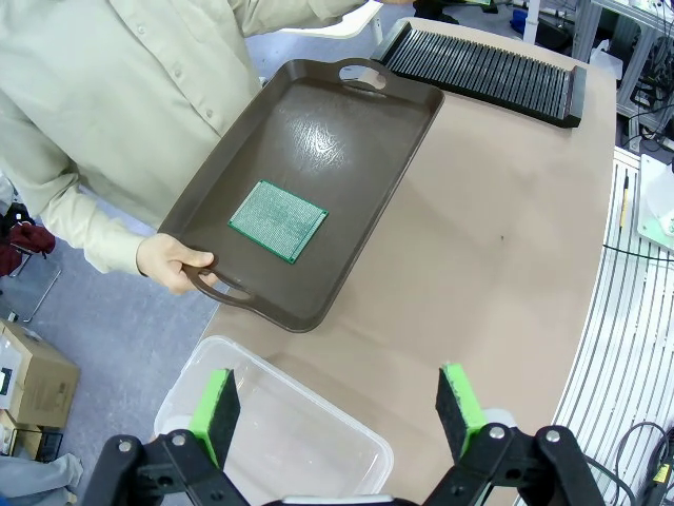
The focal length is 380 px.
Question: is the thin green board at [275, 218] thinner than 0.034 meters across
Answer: nope

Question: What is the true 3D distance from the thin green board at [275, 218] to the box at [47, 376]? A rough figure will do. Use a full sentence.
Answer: The estimated distance from the box at [47, 376] to the thin green board at [275, 218] is 1.73 meters.

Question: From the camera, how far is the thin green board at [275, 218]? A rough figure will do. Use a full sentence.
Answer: The depth at the thin green board at [275, 218] is 0.52 meters.

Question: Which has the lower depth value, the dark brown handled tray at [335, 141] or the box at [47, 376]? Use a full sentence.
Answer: Weighing the dark brown handled tray at [335, 141] against the box at [47, 376] for camera distance, the nearer is the dark brown handled tray.

